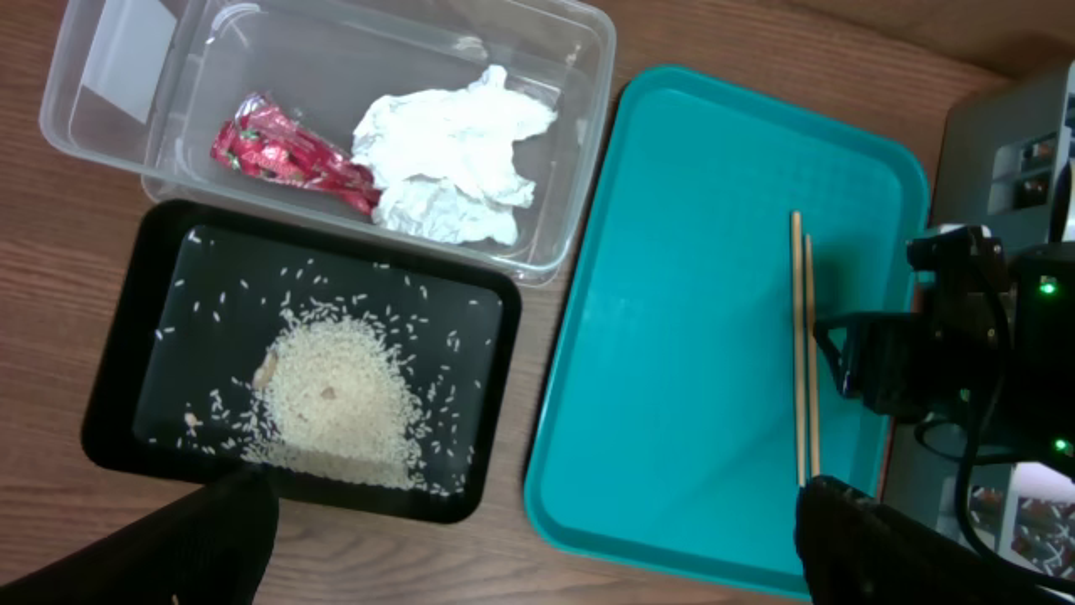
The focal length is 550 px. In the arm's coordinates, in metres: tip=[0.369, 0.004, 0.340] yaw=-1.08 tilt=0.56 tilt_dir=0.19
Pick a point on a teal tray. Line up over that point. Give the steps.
Teal tray: pixel (662, 489)
Spot straight below the gripper: (457, 380)
Error right in the picture ≈ 0.172 m
Error up in the picture ≈ -0.093 m
Picture right, in the arm's axes = (cos(yaw), sin(yaw)) = (cos(-1.08), sin(-1.08)) = (0.471, -0.882)
Picture up, in the arm's axes = (-sin(yaw), cos(yaw)) = (0.882, 0.471)
Move = error right × picture right + error up × picture up = 0.172 × (0.471, -0.882) + (-0.093) × (0.882, 0.471) = (-0.001, -0.196) m
New position = tip + move = (0.369, 0.004) + (-0.001, -0.196) = (0.368, -0.192) m
Length of the move = √((-0.001)² + (-0.196)²) = 0.196 m
Lined up to begin with (within 0.02 m)? 0.196 ≥ 0.02, so no
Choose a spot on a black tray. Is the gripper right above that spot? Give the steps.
Black tray: pixel (162, 370)
Spot straight below the gripper: (457, 380)
Error right in the picture ≈ -0.217 m
Error up in the picture ≈ 0.007 m
Picture right, in the arm's axes = (cos(yaw), sin(yaw)) = (cos(-1.08), sin(-1.08)) = (0.471, -0.882)
Picture up, in the arm's axes = (-sin(yaw), cos(yaw)) = (0.882, 0.471)
Move = error right × picture right + error up × picture up = -0.217 × (0.471, -0.882) + 0.007 × (0.882, 0.471) = (-0.096, 0.195) m
New position = tip + move = (0.369, 0.004) + (-0.096, 0.195) = (0.273, 0.199) m
Length of the move = √((-0.096)² + 0.195²) = 0.217 m
Lined up (within 0.02 m)? 0.217 ≥ 0.02, so no
